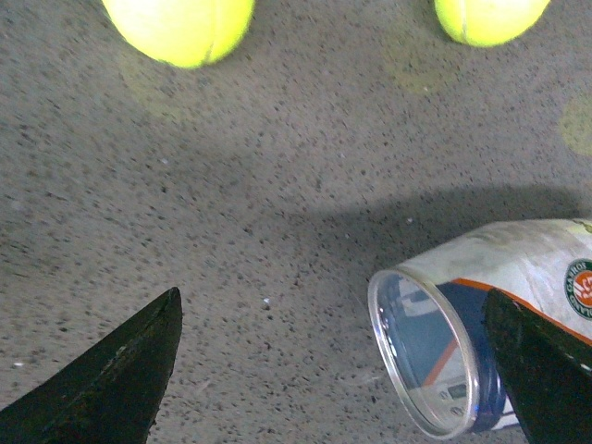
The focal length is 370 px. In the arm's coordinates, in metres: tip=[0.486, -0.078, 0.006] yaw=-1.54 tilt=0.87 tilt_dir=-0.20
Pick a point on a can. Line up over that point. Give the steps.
Can: at (487, 259)
Spot straight below the gripper: (261, 323)
Gap right in the picture ≈ 0.099 m
Gap up in the picture ≈ 0.031 m
Picture right, in the arm's axes = (cos(yaw), sin(yaw)) = (cos(-1.54), sin(-1.54)) = (0.031, -1.000)
Picture up, in the arm's axes = (-sin(yaw), cos(yaw)) = (1.000, 0.031)
Move = gap right × picture right + gap up × picture up = 0.099 × (0.031, -1.000) + 0.031 × (1.000, 0.031) = (0.034, -0.098) m
New position = tip + move = (0.486, -0.078) + (0.034, -0.098) = (0.520, -0.176) m
Length of the move = √(0.034² + (-0.098)²) = 0.104 m
Lined up already (within 0.02 m)? 0.104 ≥ 0.02, so no
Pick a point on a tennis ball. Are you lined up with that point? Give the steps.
Tennis ball: at (179, 32)
Spot straight below the gripper: (261, 323)
Gap right in the picture ≈ -0.052 m
Gap up in the picture ≈ 0.117 m
Picture right, in the arm's axes = (cos(yaw), sin(yaw)) = (cos(-1.54), sin(-1.54)) = (0.031, -1.000)
Picture up, in the arm's axes = (-sin(yaw), cos(yaw)) = (1.000, 0.031)
Move = gap right × picture right + gap up × picture up = -0.052 × (0.031, -1.000) + 0.117 × (1.000, 0.031) = (0.115, 0.056) m
New position = tip + move = (0.486, -0.078) + (0.115, 0.056) = (0.601, -0.022) m
Length of the move = √(0.115² + 0.056²) = 0.128 m
Lined up (within 0.02 m)? 0.128 ≥ 0.02, so no
